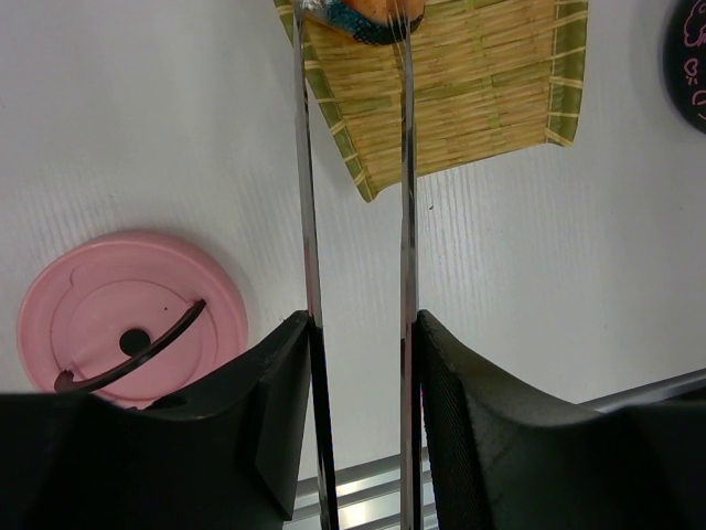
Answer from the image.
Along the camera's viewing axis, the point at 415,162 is 24.0cm out.
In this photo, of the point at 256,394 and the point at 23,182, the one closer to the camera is the point at 256,394.
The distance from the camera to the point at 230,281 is 25.7cm.
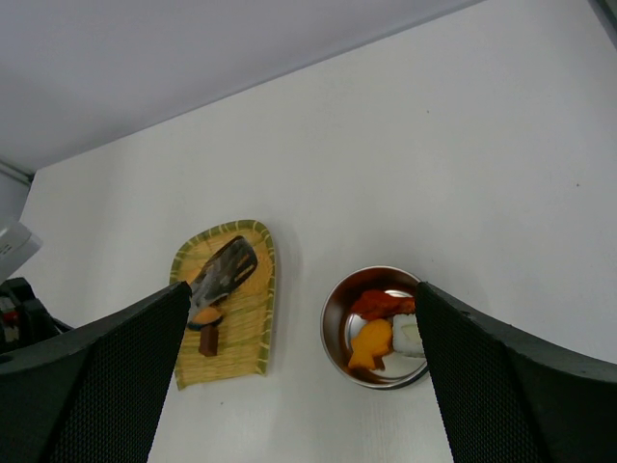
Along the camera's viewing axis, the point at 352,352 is 40.8cm out.
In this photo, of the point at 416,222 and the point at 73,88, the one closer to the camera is the point at 416,222.
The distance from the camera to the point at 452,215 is 44.6cm.
